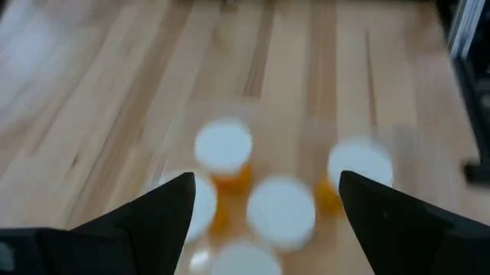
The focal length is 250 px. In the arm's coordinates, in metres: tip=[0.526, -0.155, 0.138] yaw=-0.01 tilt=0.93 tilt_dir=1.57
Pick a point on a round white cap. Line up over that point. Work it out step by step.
Round white cap: pixel (242, 260)
Spot straight below the gripper: (264, 220)
Gap right in the image ≈ -0.014 m
Gap up in the image ≈ -0.023 m
Image right, in the arm's axes = (cos(yaw), sin(yaw)) = (cos(-0.01), sin(-0.01)) = (1.000, -0.010)
Image up, in the arm's axes = (-sin(yaw), cos(yaw)) = (0.010, 1.000)
Move = gap right × image right + gap up × image up = -0.014 × (1.000, -0.010) + (-0.023) × (0.010, 1.000) = (-0.014, -0.023) m
Goal = tip + move = (0.526, -0.155) + (-0.014, -0.023) = (0.512, -0.178) m
Length of the move = √((-0.014)² + (-0.023)²) = 0.027 m
Lined up to begin with (within 0.02 m)? 0.027 ≥ 0.02, so no
